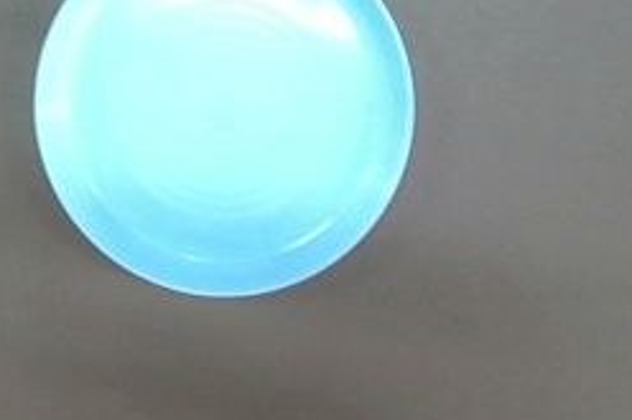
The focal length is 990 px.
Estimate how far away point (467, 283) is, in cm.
51.3
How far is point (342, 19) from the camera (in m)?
0.485
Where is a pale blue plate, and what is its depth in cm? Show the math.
Position in the image: (225, 98)
Edges: (36, 106), (411, 106)
Span in the image = 411 − 36 = 375 px
Real span ≈ 18.4 cm
Depth = focal length × real span ÷ span in the image = 990 × 18.4 ÷ 375 = 48.6 cm
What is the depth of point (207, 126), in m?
0.499
